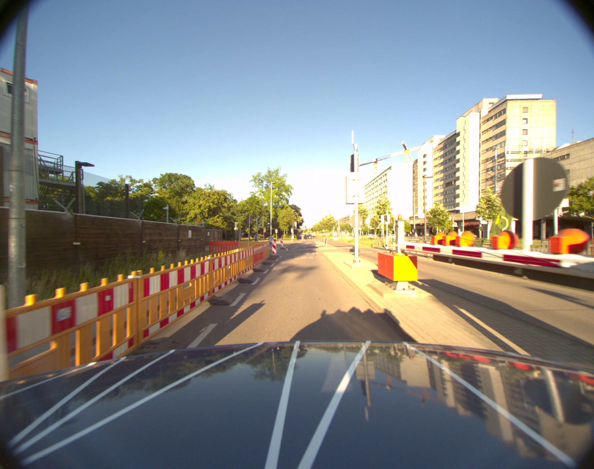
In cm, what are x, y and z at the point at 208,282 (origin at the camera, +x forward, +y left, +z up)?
(483, 207, -106)

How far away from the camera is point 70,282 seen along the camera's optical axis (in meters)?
5.36

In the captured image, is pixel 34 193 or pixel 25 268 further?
pixel 34 193

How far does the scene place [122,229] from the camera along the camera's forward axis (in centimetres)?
753

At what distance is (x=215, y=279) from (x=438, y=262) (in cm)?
474

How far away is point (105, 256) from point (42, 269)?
1723 millimetres

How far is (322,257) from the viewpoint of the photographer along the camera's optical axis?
14753mm

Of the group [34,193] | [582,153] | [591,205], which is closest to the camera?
[34,193]

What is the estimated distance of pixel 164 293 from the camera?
3.25m

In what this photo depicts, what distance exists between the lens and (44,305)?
4579mm

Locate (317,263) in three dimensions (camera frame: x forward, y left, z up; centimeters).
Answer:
(1152, -109, -150)

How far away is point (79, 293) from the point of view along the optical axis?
5210 mm

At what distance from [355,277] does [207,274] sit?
15.4 feet

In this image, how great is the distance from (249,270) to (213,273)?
3.60 metres

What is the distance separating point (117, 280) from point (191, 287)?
14.2 feet

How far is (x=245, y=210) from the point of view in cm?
4851

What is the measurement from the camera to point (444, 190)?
250 feet

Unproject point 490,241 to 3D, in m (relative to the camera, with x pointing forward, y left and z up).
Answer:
(22.17, -20.40, -0.50)

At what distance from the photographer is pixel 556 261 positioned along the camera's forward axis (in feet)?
5.63

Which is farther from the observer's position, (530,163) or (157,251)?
(530,163)

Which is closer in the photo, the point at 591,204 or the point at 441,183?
the point at 591,204

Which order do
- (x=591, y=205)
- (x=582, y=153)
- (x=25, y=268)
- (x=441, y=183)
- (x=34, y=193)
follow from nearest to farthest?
(x=25, y=268)
(x=34, y=193)
(x=591, y=205)
(x=582, y=153)
(x=441, y=183)

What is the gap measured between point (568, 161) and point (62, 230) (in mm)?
80220
